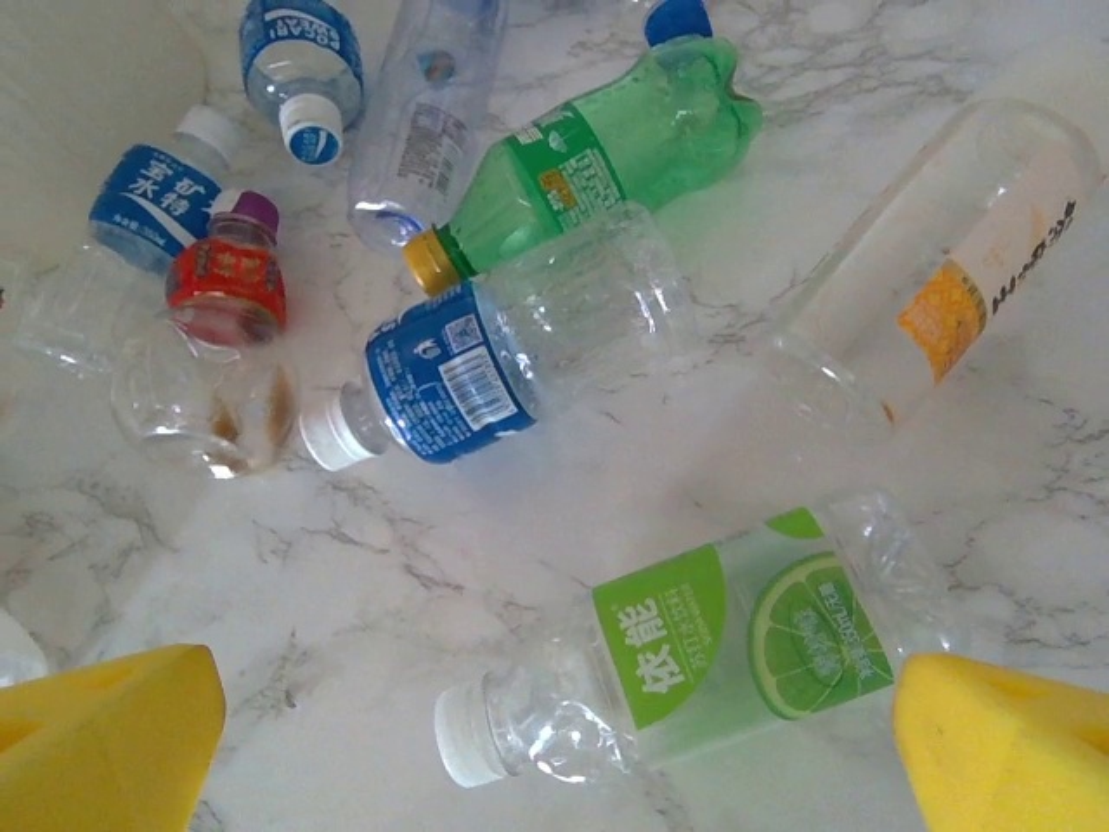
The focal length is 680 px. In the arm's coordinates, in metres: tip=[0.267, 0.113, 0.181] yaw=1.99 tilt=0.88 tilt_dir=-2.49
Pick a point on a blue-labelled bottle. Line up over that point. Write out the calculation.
Blue-labelled bottle: at (298, 44)
Where the gripper would land: (664, 706)
Error right in the image ≈ -0.168 m
Error up in the image ≈ 0.314 m
Image right, in the arm's axes = (cos(yaw), sin(yaw)) = (cos(1.99), sin(1.99)) = (-0.407, 0.913)
Image up, in the arm's axes = (-sin(yaw), cos(yaw)) = (-0.913, -0.407)
Move = error right × image right + error up × image up = -0.168 × (-0.407, 0.913) + 0.314 × (-0.913, -0.407) = (-0.218, -0.281) m
Target = tip + move = (0.267, 0.113) + (-0.218, -0.281) = (0.049, -0.168) m
Length of the move = √((-0.218)² + (-0.281)²) = 0.356 m
Lined up before the move (within 0.02 m)? 0.356 ≥ 0.02, so no
